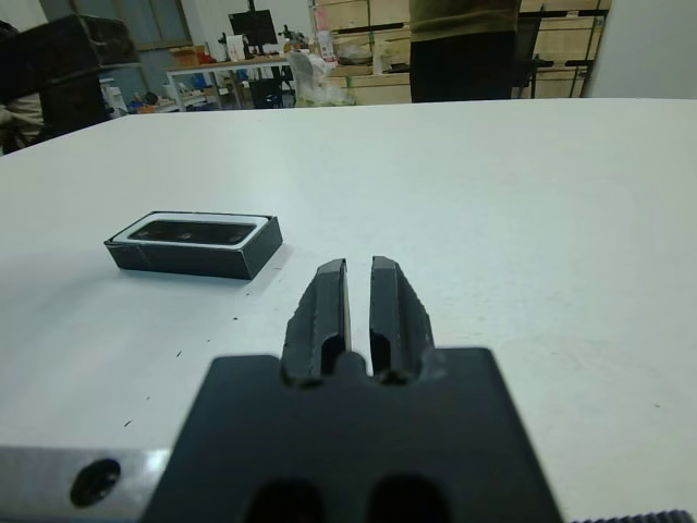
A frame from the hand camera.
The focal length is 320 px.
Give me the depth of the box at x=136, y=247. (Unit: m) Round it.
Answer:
0.22 m.
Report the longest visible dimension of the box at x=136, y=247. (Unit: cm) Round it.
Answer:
11 cm.
